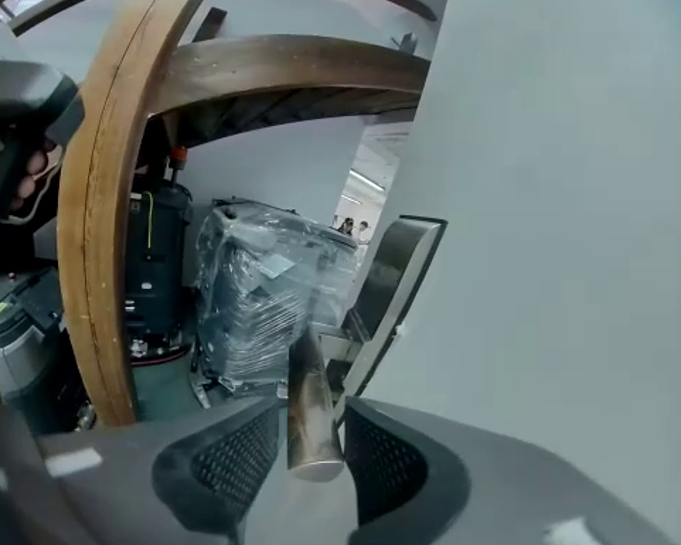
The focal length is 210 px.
The depth of pixel 334,176 is 231 centimeters.
The z-distance from the camera to pixel 227,247 is 73 centimeters.
Between pixel 443,187 and pixel 371,490, the lens is nearest to pixel 371,490.
The z-distance from the camera to pixel 138,341 is 87 centimeters.
As the crow flies, pixel 371,490 to pixel 227,247 is 82 centimeters.
In this image, the depth of pixel 317,363 is roughly 13 centimeters.
Relative to the camera, pixel 276,239 sits at a depth of 78 centimeters.
